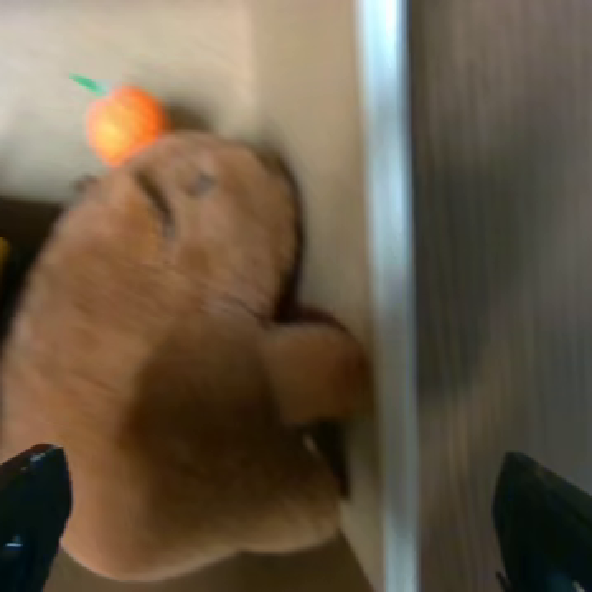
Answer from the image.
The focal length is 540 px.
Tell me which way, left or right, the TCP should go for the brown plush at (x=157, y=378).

Left.

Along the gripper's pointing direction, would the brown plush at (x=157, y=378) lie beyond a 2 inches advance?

No.

